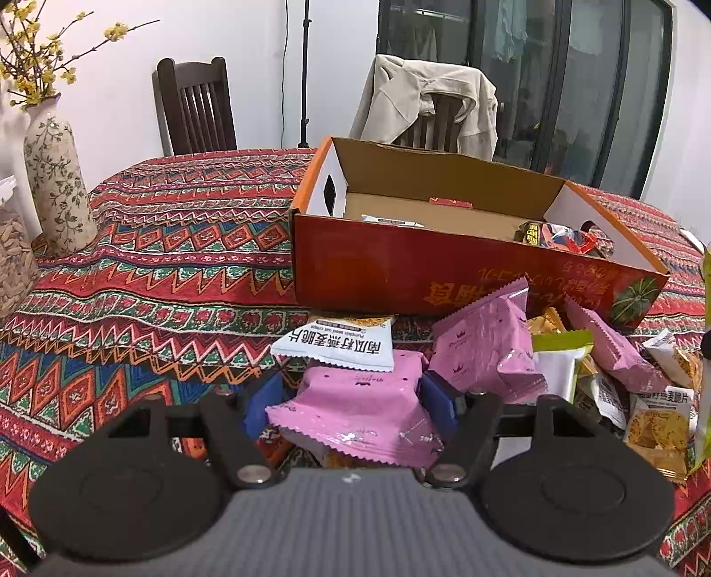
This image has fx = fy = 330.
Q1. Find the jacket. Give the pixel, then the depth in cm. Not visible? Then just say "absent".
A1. (427, 107), 108.8 cm

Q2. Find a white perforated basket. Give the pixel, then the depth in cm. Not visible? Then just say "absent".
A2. absent

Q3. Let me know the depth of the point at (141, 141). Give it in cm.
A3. 56.1 cm

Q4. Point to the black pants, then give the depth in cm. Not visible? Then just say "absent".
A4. absent

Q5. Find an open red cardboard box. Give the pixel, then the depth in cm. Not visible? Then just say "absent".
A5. (400, 271), 20.3 cm

